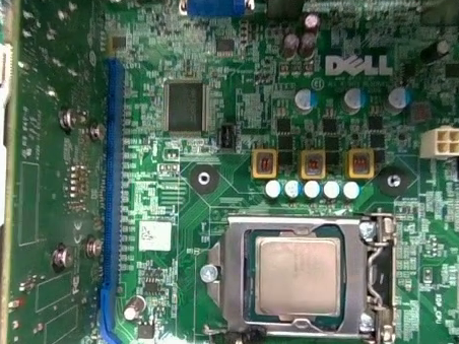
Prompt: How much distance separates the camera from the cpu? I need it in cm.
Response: 15.5 centimetres

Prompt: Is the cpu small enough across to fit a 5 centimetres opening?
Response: yes

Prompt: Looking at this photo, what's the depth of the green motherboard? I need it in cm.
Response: 16.7 centimetres

